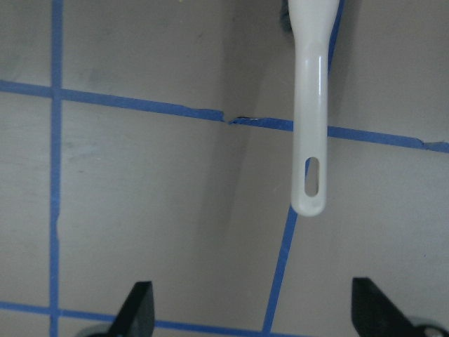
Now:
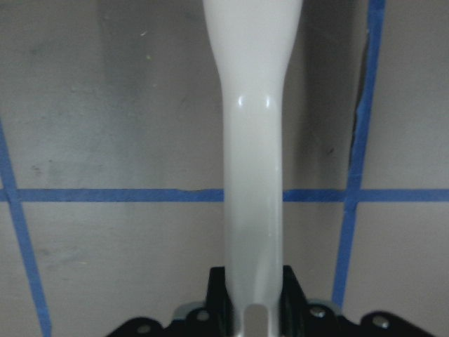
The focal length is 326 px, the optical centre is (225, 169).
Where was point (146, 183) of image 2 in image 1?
[161, 97]
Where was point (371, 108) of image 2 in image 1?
[331, 63]
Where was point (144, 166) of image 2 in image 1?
[162, 83]
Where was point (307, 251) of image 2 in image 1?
[274, 172]
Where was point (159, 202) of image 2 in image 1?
[168, 114]
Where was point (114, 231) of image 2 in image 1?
[128, 134]
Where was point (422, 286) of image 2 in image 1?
[360, 215]
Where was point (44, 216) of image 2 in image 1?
[77, 114]
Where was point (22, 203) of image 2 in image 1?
[62, 101]
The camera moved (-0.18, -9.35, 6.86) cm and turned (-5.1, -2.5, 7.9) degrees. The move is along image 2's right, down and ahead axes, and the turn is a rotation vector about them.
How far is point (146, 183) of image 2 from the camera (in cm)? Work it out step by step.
Match in image 1: (161, 97)
Lens distortion: small
Without the rotation = (161, 97) rotated by (5.1, 2.5, -7.9) degrees = (163, 75)
Disparity in y = 75 - 183 = -108 px
Pixels from centre = 75 - 169 = -94 px
Depth = (focal length · move down - pixels from centre · move ahead) / disparity = (326 · (-9.35) - (-94) · 6.86) / (-108) = (-3048.1 - (-644.84)) / (-108) = -2403.26 / (-108) = 22.3 cm
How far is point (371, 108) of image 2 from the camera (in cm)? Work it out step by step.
Match in image 1: (331, 63)
Lens distortion: small
Without the rotation = (331, 63) rotated by (5.1, 2.5, -7.9) degrees = (333, 13)
Disparity in y = 13 - 108 = -95 px
Pixels from centre = 13 - 169 = -156 px
Depth = (focal length · move down - pixels from centre · move ahead) / disparity = (326 · (-9.35) - (-156) · 6.86) / (-95) = (-3048.1 - (-1070.16)) / (-95) = -1977.94 / (-95) = 20.8 cm
